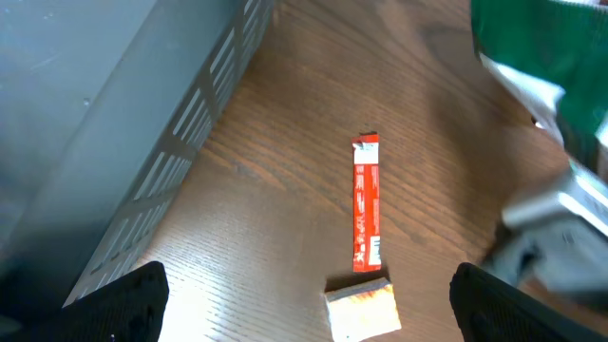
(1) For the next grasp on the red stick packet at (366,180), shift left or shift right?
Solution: Right, no doubt.
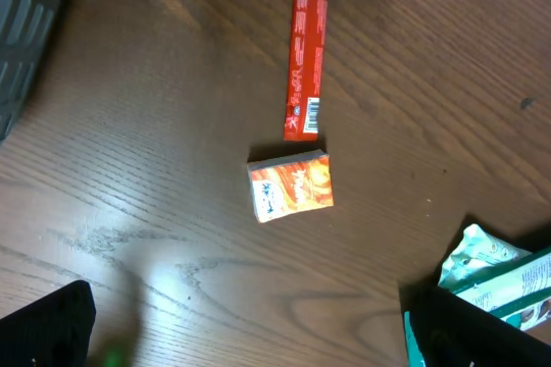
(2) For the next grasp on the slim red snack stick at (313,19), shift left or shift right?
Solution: Right, no doubt.
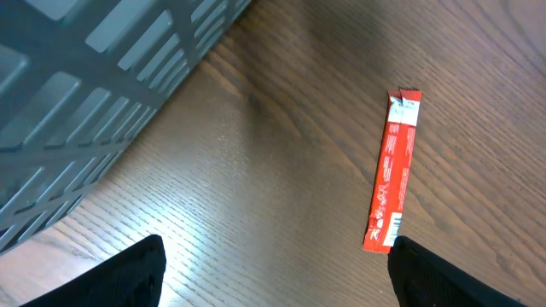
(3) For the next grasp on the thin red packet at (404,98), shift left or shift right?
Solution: Right, no doubt.
